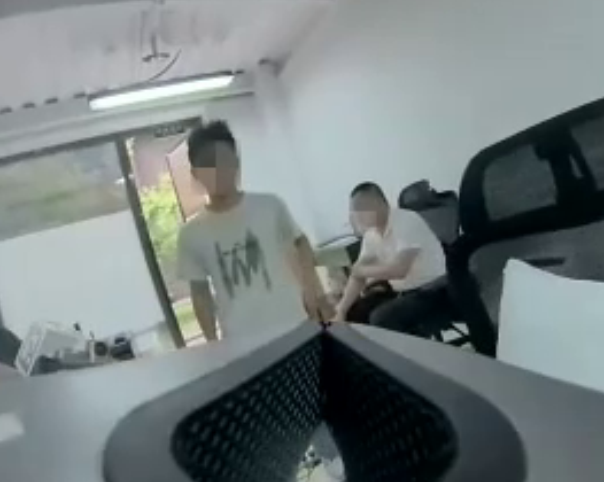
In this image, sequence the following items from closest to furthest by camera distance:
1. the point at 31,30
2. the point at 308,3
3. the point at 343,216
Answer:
the point at 31,30, the point at 308,3, the point at 343,216

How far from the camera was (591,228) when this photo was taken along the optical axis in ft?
1.431

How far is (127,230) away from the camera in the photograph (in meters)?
3.430

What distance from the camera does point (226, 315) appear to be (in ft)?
4.171

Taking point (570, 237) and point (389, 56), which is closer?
point (570, 237)

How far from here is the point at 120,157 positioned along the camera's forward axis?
11.226 feet

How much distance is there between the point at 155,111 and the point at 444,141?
3017 mm

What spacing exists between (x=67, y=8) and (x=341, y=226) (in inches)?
108.24

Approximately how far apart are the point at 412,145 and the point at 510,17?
104.2 centimetres

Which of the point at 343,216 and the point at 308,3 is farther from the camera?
the point at 343,216

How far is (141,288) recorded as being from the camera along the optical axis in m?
3.436

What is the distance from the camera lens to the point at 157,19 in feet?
6.265

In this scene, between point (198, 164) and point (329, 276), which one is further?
point (329, 276)

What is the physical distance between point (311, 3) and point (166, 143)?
2.211 m

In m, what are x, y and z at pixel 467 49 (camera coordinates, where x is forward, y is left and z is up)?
(1.553, -0.900, 1.015)

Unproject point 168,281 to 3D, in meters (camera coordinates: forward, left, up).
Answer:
(3.547, 1.365, -0.439)

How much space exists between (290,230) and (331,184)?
195.0 centimetres

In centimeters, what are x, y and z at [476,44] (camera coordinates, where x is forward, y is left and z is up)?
(149.8, -93.0, 101.5)

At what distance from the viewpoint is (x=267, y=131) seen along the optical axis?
11.875 feet

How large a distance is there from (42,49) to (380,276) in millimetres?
2813

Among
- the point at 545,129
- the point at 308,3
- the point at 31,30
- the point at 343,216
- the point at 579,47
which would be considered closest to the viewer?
the point at 545,129

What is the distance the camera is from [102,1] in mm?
1604

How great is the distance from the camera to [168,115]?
3499 millimetres
